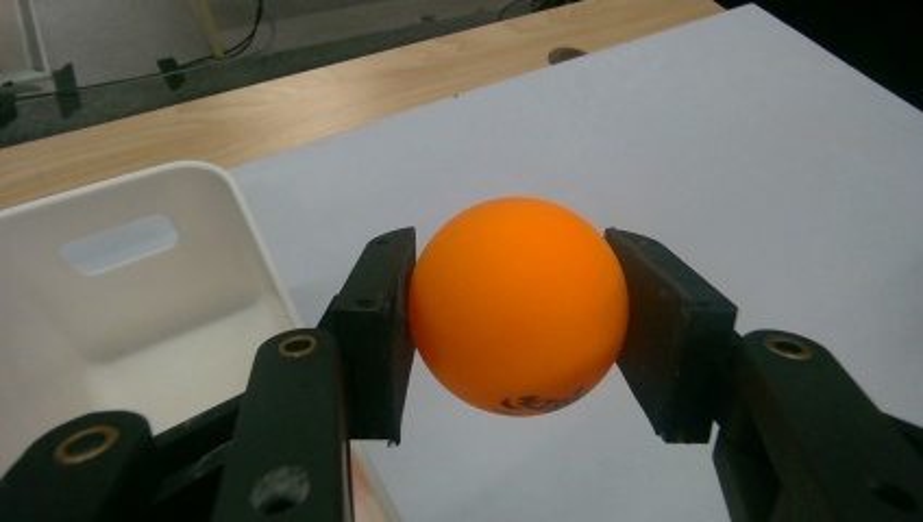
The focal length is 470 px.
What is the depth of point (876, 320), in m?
0.306
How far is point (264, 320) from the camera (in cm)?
25.3
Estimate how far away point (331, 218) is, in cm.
30.0
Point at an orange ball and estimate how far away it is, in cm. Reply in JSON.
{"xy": [517, 305], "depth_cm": 7.8}
